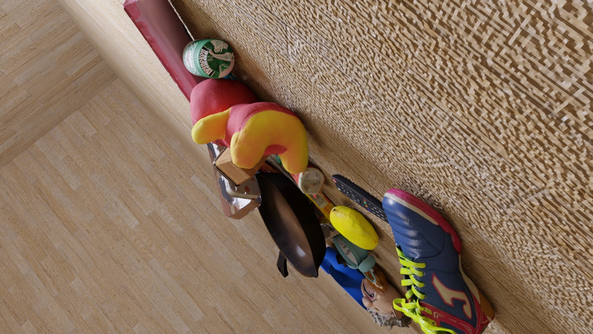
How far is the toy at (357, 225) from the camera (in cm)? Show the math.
Edges: (331, 209), (377, 245)
Real size: about 9.5 cm
Size in the image = sqrt((377 - 331)^2 + (245 - 209)^2) = 58 px
Focal length: about 430 px
Distance from the camera = focal length * real size / size in the image = 430 * 9.5 / 58 = 70.4 cm
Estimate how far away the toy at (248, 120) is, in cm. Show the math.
Edges: (190, 96), (307, 163)
Real size: about 19.3 cm
Size in the image = sqrt((307 - 190)^2 + (163 - 96)^2) = 135 px
Distance from the camera = focal length * real size / size in the image = 430 * 19.3 / 135 = 61.5 cm
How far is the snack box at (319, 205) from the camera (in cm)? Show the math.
Edges: (314, 194), (329, 222)
Real size: about 6.4 cm
Size in the image = sqrt((329 - 314)^2 + (222 - 194)^2) = 32 px
Distance from the camera = focal length * real size / size in the image = 430 * 6.4 / 32 = 86.0 cm
